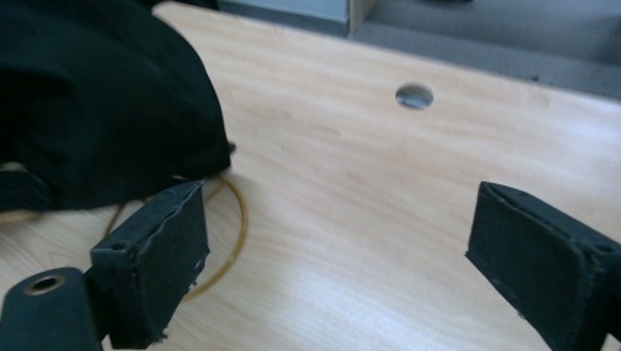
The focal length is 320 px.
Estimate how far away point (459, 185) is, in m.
0.353
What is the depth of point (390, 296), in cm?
29.1
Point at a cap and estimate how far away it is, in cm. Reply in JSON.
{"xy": [94, 94], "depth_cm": 13.5}
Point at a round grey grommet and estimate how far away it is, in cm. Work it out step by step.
Position in the image: (415, 95)
Endpoints: (396, 96), (432, 96)
Size in the image = 432 - 396 = 36 px
Real size ≈ 5.0 cm
Distance = focal length · real size / size in the image = 320 · 5.0 / 36 = 44.4 cm
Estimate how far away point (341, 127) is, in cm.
41.7
